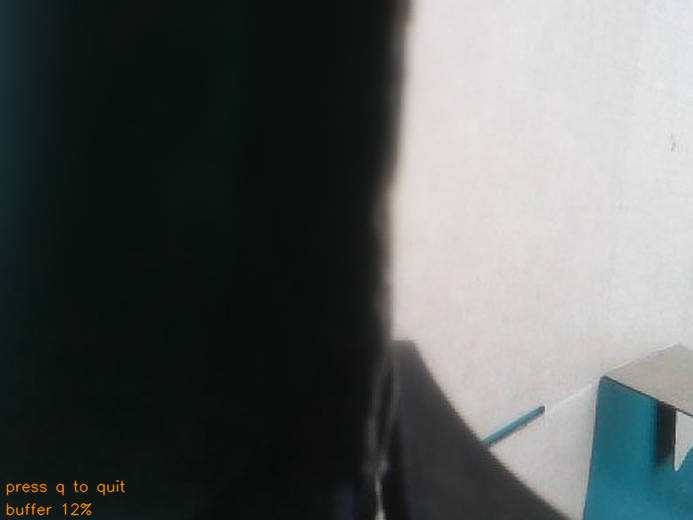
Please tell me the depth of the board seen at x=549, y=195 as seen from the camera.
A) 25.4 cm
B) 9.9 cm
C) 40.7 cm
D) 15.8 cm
A) 25.4 cm
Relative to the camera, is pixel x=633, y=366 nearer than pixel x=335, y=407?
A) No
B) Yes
A) No
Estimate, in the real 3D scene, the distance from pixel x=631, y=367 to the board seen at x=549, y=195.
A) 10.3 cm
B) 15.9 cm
B) 15.9 cm
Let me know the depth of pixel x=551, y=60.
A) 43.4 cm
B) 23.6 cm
B) 23.6 cm
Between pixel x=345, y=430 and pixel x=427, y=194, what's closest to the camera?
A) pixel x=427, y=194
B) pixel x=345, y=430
B) pixel x=345, y=430
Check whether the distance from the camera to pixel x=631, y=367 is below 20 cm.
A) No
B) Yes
A) No
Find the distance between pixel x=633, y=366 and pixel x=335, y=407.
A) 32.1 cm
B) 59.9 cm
A) 32.1 cm
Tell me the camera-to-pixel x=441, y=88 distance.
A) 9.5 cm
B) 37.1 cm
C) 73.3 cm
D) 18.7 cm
D) 18.7 cm
